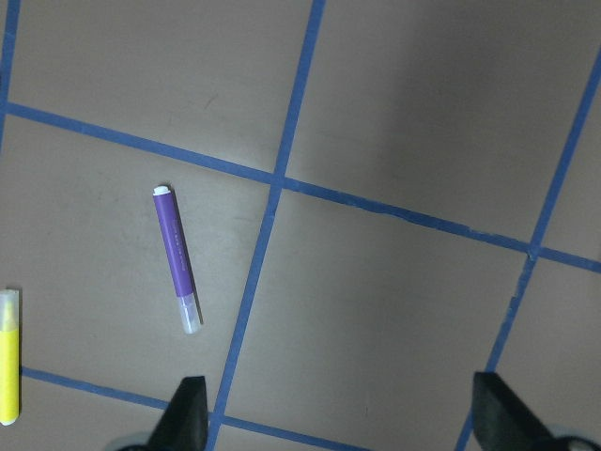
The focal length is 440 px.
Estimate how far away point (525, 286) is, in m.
0.402
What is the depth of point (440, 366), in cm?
41.7
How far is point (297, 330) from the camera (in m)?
0.409
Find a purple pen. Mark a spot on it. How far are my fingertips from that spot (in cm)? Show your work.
Where the fingertips would meet: at (336, 383), depth ≈ 16.0 cm
Purple pen: at (170, 223), depth ≈ 37.7 cm
Forward = object depth − fingertip depth = 37.7 − 16.0 = 21.7 cm
Right of the fingertips ≈ -12.7 cm
Down from the fingertips ≈ -6.1 cm
Distance = √(forward² + right² + down²) = √(21.7² + (-12.7)² + (-6.1)²) = 25.9 cm
